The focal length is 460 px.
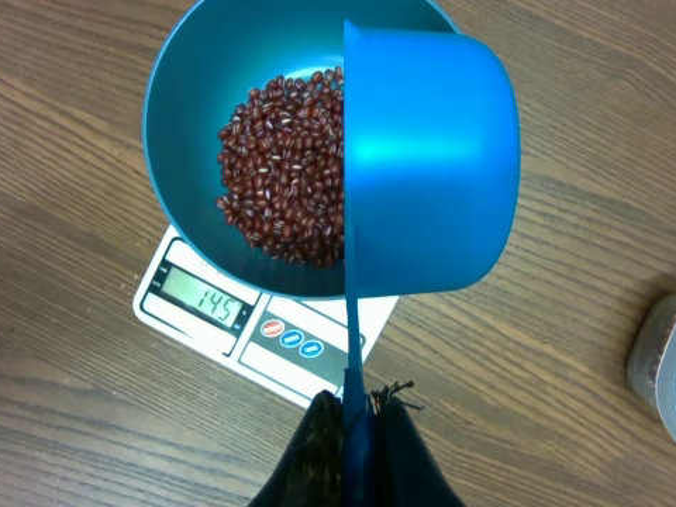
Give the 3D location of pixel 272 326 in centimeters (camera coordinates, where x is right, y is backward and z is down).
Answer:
(-4.2, -30.2, 4.7)

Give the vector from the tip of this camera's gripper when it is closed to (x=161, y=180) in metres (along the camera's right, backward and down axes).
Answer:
(-0.092, -0.132, -0.070)

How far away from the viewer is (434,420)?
31.6 cm

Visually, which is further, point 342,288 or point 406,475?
point 342,288

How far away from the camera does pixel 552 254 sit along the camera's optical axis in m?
0.317

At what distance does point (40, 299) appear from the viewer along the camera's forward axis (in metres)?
0.326

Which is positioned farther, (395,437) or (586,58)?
(586,58)

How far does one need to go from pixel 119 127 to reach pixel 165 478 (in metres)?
0.244

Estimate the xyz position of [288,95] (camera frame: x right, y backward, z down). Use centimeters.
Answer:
(-2.9, -27.7, -9.6)

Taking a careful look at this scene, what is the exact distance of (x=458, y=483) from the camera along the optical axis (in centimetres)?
31.4

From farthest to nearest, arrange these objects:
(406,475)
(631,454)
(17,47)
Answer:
1. (17,47)
2. (631,454)
3. (406,475)

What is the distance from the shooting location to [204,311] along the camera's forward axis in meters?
0.308

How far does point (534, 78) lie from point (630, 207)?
0.118 meters

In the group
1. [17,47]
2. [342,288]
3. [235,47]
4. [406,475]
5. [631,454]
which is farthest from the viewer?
[17,47]

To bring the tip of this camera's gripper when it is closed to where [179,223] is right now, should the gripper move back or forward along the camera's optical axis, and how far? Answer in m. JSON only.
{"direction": "forward", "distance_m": 0.129}

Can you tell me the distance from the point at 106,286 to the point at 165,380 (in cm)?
7.7

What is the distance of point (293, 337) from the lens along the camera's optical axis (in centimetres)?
30.2

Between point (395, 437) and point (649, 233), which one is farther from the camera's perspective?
point (649, 233)

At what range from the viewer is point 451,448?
0.315 meters

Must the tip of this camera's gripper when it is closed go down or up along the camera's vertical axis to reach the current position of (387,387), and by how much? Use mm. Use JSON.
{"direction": "down", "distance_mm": 59}

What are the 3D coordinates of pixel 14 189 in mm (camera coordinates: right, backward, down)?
(-222, -329, -44)

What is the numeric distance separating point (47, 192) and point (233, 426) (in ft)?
0.677

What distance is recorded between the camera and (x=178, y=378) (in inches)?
12.67

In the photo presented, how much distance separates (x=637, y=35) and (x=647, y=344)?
0.739 ft

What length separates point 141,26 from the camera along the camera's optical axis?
1.083 feet

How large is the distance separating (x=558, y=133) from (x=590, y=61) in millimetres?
60

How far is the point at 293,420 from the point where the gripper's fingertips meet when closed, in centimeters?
24.1
